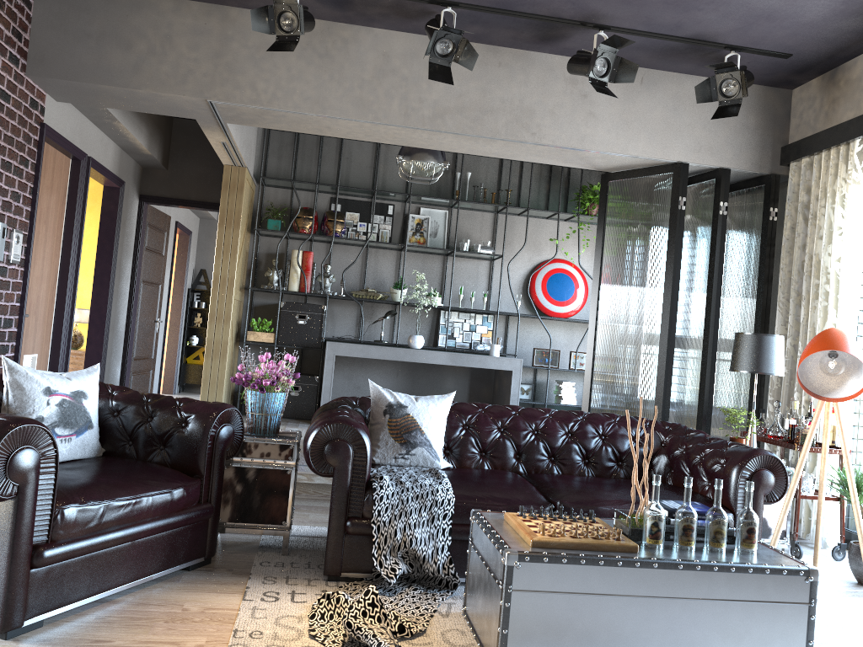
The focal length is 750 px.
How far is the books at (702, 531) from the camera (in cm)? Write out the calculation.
Endpoints: (665, 532), (734, 532)
Actual size: about 30.3 cm
Size in pixels = 734 - 665 = 69 px
Depth = focal length * actual size / size in pixels = 750 * 30.3 / 69 = 329.3 cm
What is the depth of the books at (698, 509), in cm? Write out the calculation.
Endpoints: (665, 511), (734, 517)
Actual size: about 30.2 cm
Size in pixels = sqrt((734 - 665)^2 + (517 - 511)^2) = 69 px
Depth = focal length * actual size / size in pixels = 750 * 30.2 / 69 = 328.3 cm
